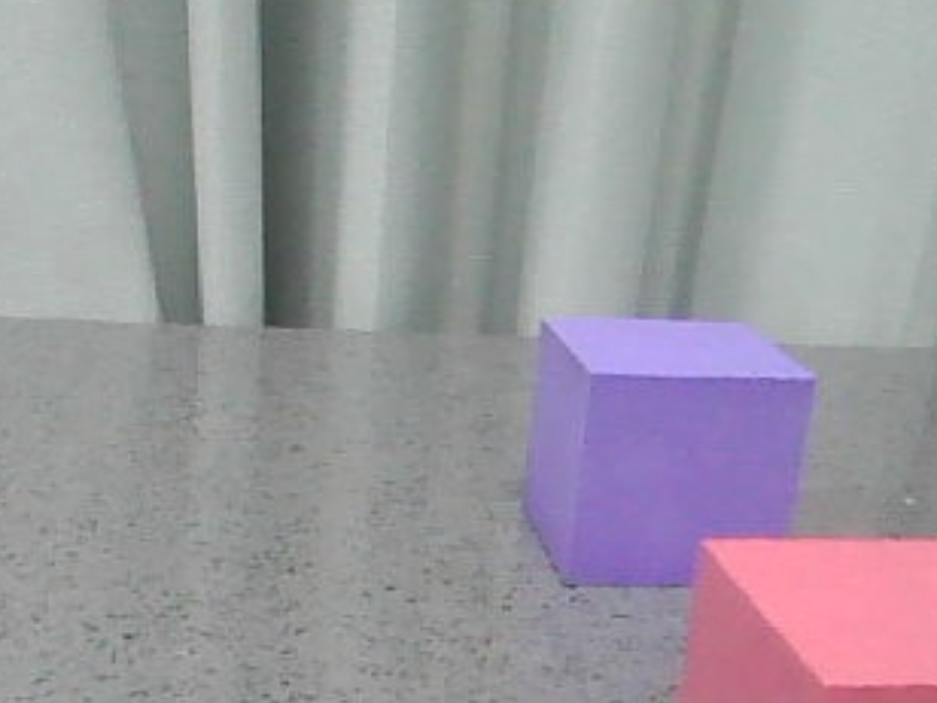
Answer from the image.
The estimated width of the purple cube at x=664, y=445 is 77 mm.
